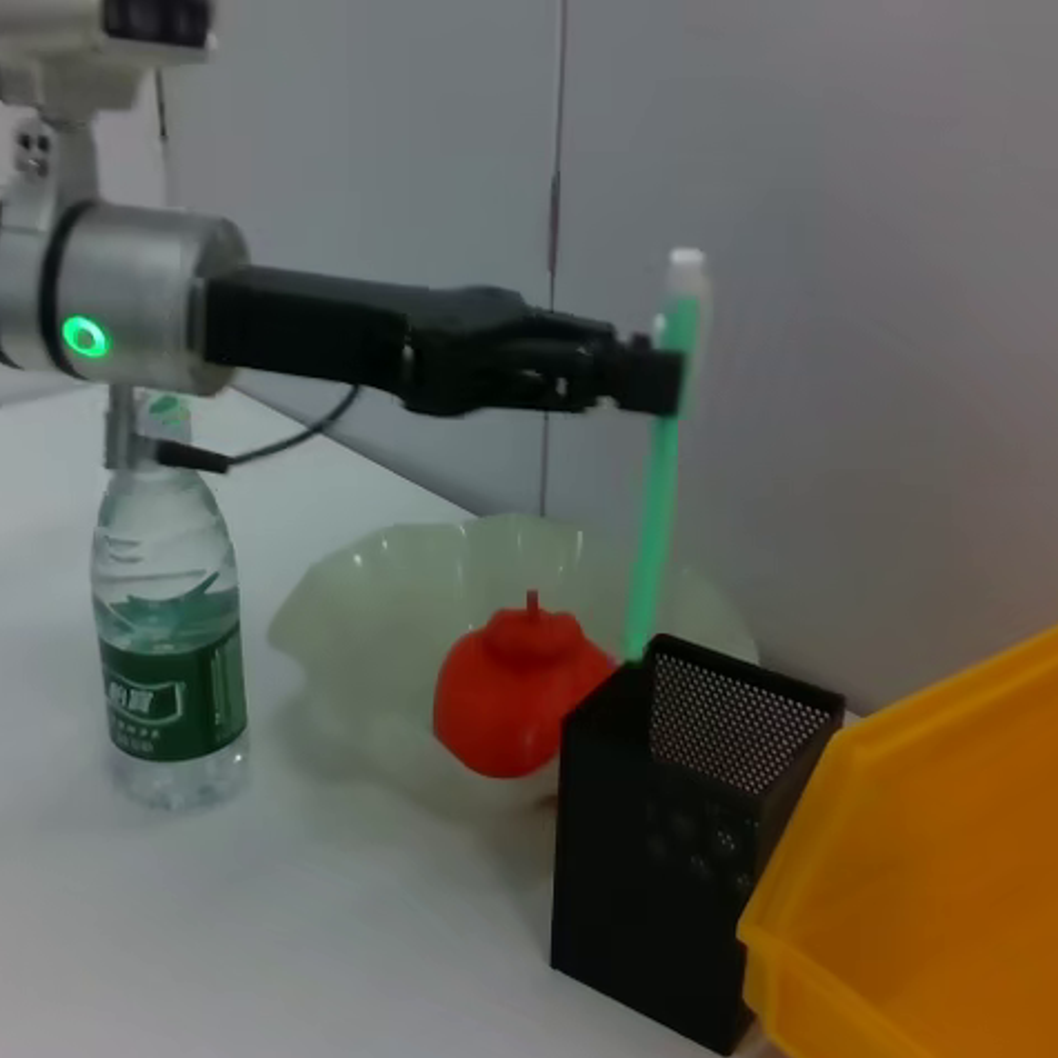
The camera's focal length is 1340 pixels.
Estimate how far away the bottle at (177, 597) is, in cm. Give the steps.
Real size ≈ 5.7 cm
Edges: (95, 604), (237, 593)
Size in the image = √((237 − 95)² + (604 − 593)²) = 142 px
Depth = focal length × real size / size in the image = 1340 × 5.7 / 142 = 53.8 cm
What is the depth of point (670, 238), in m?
0.66
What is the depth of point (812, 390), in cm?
62.0
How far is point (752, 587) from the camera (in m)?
0.68
